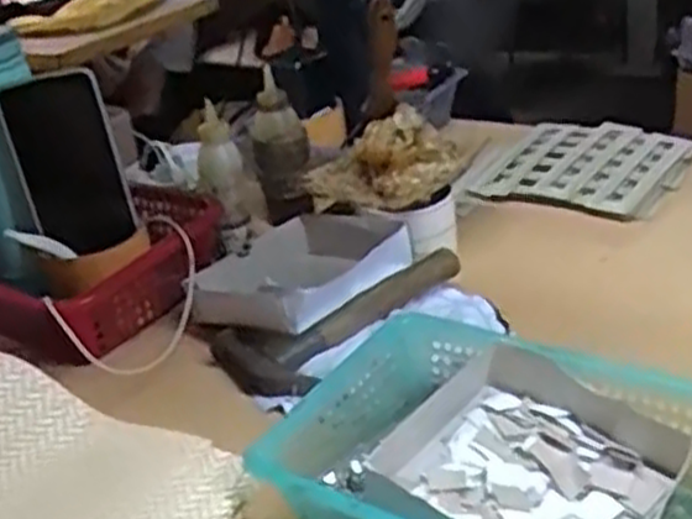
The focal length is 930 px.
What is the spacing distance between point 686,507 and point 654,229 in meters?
0.326

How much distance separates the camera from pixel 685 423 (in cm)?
51.9

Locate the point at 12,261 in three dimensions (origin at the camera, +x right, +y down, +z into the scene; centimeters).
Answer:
(-26.9, 0.1, 75.0)

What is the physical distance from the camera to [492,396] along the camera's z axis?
582mm

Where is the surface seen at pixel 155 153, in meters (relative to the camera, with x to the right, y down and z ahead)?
(-0.191, -0.106, 0.932)

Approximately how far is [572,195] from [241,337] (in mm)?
342

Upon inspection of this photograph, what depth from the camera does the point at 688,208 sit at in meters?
0.804

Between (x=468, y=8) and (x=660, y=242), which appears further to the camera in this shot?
(x=468, y=8)

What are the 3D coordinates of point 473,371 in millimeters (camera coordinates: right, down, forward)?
(80, 70, 583)

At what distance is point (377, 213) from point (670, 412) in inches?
11.78

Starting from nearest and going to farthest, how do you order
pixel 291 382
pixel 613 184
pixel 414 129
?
1. pixel 291 382
2. pixel 414 129
3. pixel 613 184

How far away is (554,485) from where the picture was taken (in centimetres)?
52.2

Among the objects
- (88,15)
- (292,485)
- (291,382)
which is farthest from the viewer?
(88,15)

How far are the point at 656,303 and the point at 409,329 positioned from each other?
0.213m

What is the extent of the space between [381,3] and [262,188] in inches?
10.08

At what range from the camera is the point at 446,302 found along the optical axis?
28.71 inches

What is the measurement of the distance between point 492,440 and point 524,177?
0.394 meters

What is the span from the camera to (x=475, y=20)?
1272 millimetres

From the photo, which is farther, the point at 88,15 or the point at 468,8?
the point at 88,15

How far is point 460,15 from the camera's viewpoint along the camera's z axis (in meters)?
1.247

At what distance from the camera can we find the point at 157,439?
1.827ft

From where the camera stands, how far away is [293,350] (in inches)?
26.25

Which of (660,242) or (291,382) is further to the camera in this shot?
(660,242)
